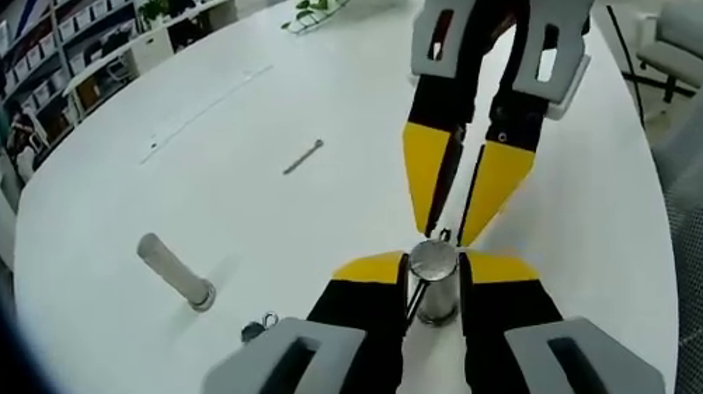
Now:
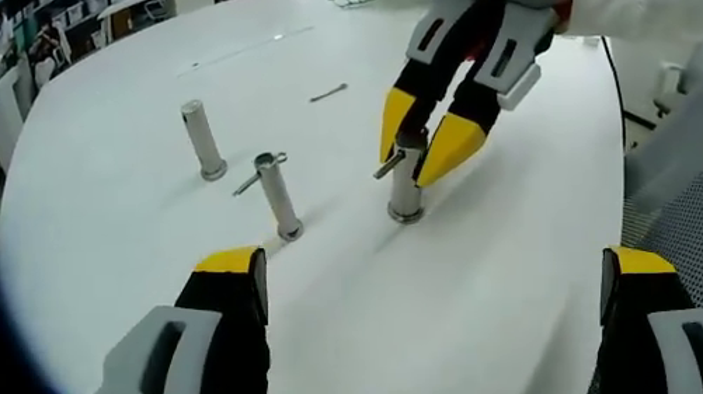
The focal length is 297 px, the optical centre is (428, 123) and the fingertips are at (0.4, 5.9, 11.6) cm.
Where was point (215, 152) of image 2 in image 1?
[195, 279]
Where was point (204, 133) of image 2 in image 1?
[173, 266]
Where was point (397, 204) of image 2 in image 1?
[426, 309]
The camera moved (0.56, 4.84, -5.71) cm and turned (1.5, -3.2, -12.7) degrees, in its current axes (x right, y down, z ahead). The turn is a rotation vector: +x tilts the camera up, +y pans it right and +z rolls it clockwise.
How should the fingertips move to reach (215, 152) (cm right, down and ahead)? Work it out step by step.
Match in image 1: (195, 279)
Lens distortion: too large to triangulate
Depth by eye ≈ 19.5 cm
Right of the camera ≈ -17.3 cm
Down from the camera ≈ 2.4 cm
Offset = (right, down, depth) - fingertips = (-17.3, 2.4, 19.5) - (0.4, 5.9, 11.6) = (-17.7, -3.5, 7.9) cm
Would closing now pinch that exact spot? no
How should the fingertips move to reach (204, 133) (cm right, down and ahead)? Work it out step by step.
Match in image 1: (173, 266)
Lens distortion: too large to triangulate
Depth by eye ≈ 18.1 cm
Right of the camera ≈ -17.2 cm
Down from the camera ≈ 0.8 cm
Offset = (right, down, depth) - fingertips = (-17.2, 0.8, 18.1) - (0.4, 5.9, 11.6) = (-17.6, -5.1, 6.5) cm
Would closing now pinch that exact spot? no
